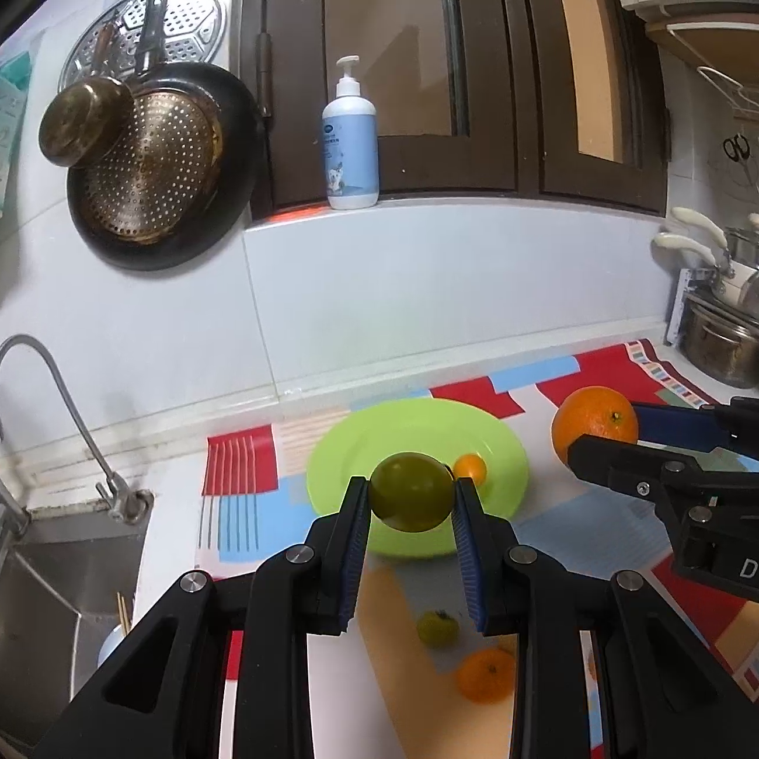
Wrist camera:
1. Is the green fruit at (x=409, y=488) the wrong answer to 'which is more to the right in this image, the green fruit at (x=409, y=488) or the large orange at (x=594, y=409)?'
yes
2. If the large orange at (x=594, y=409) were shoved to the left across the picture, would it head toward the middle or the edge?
the middle
